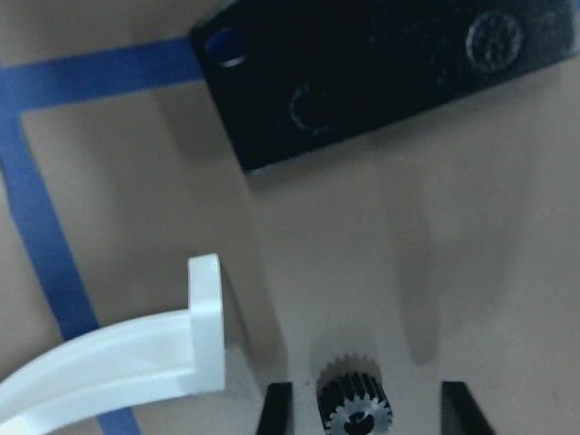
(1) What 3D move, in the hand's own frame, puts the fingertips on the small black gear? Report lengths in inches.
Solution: left: 0.1 in, down: 0.1 in and forward: 0.1 in
